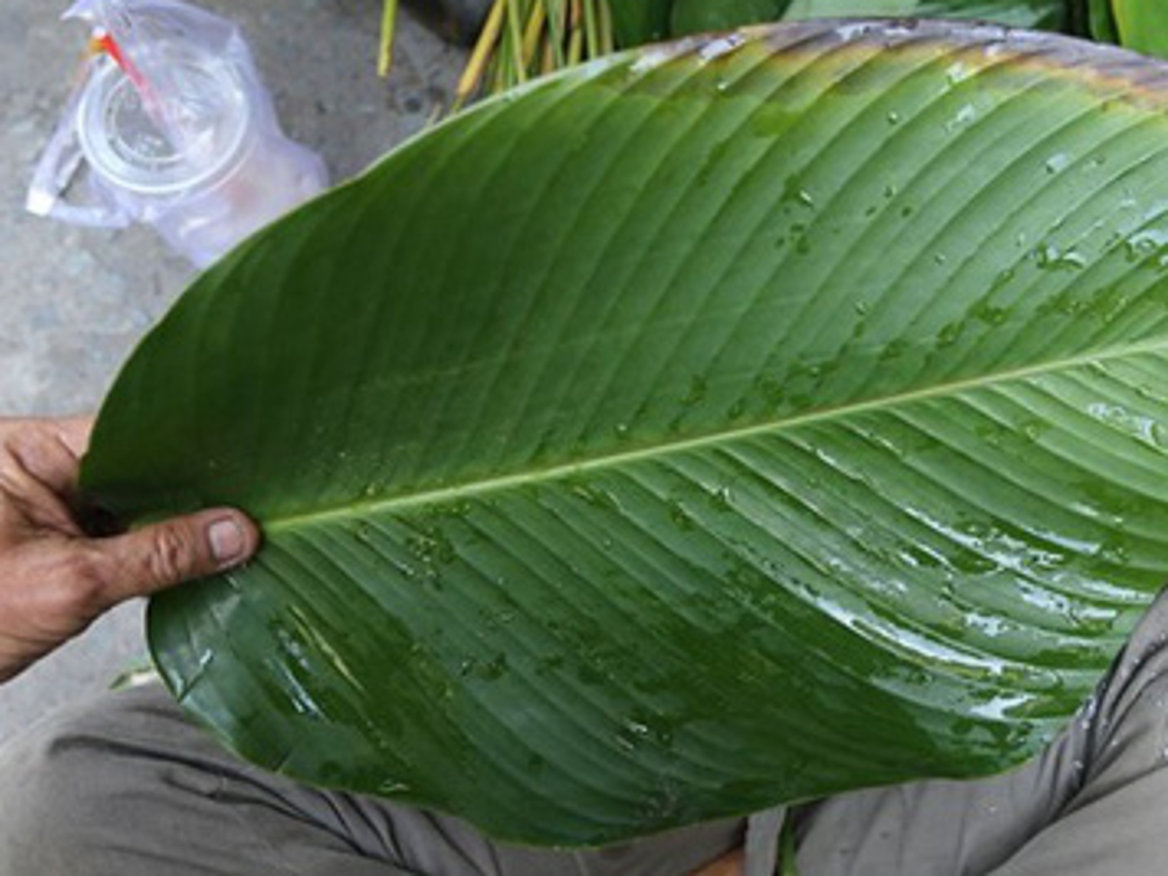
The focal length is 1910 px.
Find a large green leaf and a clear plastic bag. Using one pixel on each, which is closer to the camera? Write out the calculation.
Large green leaf: at (746, 418), depth ≈ 62.6 cm
Clear plastic bag: at (172, 132), depth ≈ 108.6 cm
Compare the depths: 62.6 < 108.6
Closer: large green leaf
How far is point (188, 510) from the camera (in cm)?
66.3
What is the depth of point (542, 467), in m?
0.640
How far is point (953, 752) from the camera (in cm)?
64.6
